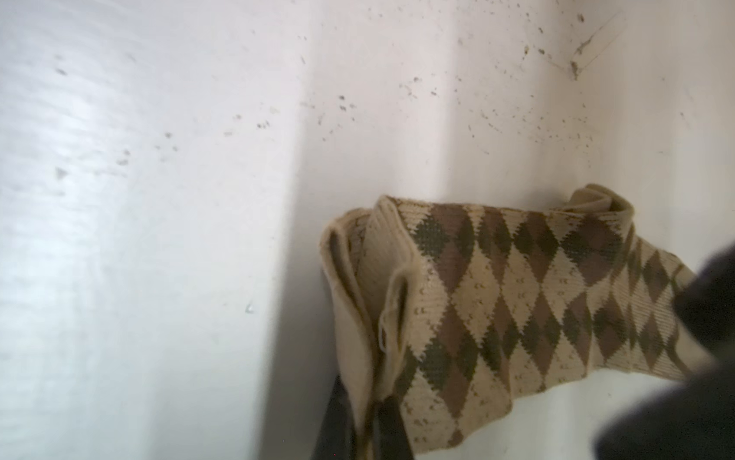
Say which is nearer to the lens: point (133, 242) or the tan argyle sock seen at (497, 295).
Point (133, 242).
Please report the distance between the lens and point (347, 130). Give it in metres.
0.101 metres.
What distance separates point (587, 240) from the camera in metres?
0.147 metres.
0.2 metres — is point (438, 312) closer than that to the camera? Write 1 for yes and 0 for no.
1
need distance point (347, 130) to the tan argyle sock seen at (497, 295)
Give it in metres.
0.086 metres.
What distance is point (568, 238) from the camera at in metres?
0.145 metres.
